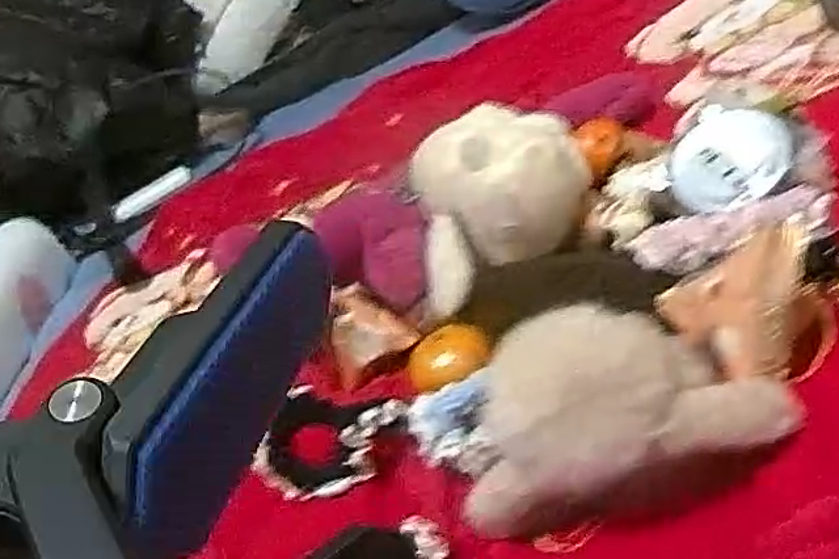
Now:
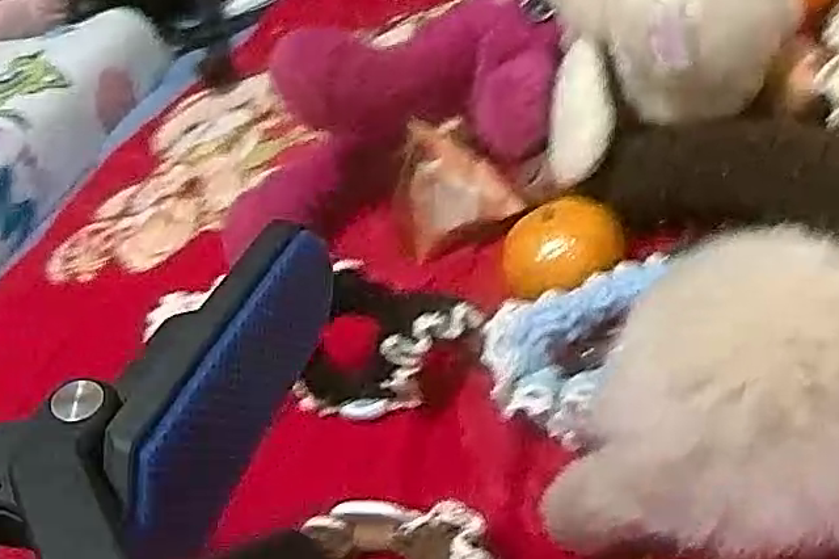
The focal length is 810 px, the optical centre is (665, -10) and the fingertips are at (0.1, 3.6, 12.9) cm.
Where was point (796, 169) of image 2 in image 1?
[596, 281]
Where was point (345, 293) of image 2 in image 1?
[303, 410]
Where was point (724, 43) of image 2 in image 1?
[537, 206]
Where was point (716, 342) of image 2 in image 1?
[541, 369]
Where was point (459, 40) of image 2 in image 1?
[346, 225]
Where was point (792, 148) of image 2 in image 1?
[591, 268]
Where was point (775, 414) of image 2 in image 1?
[581, 402]
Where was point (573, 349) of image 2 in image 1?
[470, 416]
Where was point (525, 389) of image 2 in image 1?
[443, 443]
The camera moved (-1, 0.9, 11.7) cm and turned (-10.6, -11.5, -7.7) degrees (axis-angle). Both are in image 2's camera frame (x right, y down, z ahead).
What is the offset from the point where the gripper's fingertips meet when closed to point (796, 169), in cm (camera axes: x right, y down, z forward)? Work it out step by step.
Same point in image 1: (596, 281)
Lens distortion: too large to triangulate
Depth ≈ 21.7 cm
Right of the camera = (x − centre x) × depth ÷ focal length = (796 − 665) × 21.7 ÷ 810 = 3.5 cm
Down from the camera = (y − centre y) × depth ÷ focal length = (169 − (-10)) × 21.7 ÷ 810 = 4.8 cm
Offset = (right, down, depth) − fingertips = (3.5, 4.8, 21.7) − (0.1, 3.6, 12.9) = (3.4, 1.2, 8.8) cm
Between the fingers? no
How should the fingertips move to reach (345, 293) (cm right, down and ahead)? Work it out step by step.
Same point in image 1: (303, 410)
Lens distortion: too large to triangulate
Depth ≈ 22.2 cm
Right of the camera ≈ -9.8 cm
Down from the camera ≈ 9.3 cm
Offset = (right, down, depth) − fingertips = (-9.8, 9.3, 22.2) − (0.1, 3.6, 12.9) = (-9.9, 5.7, 9.3) cm
Between the fingers? no
